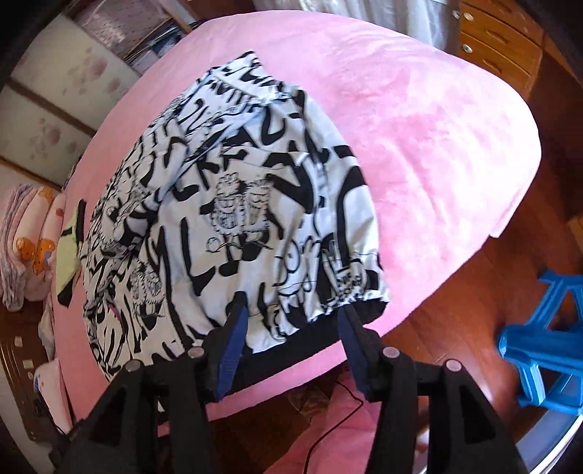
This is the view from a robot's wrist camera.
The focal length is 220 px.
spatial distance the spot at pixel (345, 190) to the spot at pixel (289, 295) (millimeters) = 99
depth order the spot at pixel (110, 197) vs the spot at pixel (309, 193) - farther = spot at pixel (110, 197)
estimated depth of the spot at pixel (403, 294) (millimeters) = 201
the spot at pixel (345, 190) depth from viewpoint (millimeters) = 181
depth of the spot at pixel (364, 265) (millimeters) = 162
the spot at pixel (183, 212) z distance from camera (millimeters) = 247
